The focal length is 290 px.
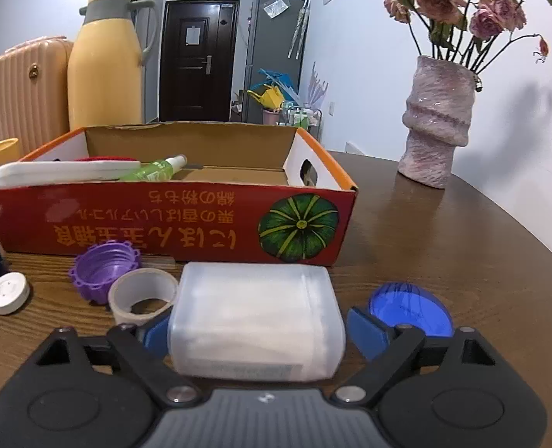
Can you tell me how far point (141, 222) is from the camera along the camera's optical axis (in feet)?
0.637

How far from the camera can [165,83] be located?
13.168 feet

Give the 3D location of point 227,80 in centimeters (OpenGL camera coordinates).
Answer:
(-74.9, 228.1, -412.8)

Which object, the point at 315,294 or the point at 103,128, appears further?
the point at 103,128

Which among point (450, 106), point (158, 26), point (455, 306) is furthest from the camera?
point (158, 26)

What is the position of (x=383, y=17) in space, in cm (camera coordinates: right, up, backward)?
(49.7, 95.4, -100.3)

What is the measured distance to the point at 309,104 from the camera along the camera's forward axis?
2277 millimetres

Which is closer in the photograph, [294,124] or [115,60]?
[115,60]

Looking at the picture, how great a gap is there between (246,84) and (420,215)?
2778mm

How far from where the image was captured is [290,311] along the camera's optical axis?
0.137m

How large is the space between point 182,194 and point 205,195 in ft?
0.051

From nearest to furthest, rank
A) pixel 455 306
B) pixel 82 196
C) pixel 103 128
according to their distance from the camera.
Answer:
pixel 82 196, pixel 455 306, pixel 103 128

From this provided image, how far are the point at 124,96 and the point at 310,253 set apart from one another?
0.407 metres

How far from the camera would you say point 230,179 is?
0.381 meters

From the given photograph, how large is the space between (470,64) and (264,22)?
8.849 feet

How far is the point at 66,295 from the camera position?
167 mm

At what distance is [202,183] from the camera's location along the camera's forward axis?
0.184m

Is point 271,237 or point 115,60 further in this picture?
point 115,60

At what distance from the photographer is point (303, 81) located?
2554 millimetres

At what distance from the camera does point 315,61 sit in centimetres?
215.1

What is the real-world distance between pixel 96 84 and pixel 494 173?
812mm

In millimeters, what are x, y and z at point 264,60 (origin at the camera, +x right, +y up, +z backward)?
(-104, 1663, -2584)

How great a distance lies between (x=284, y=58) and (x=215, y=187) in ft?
9.643
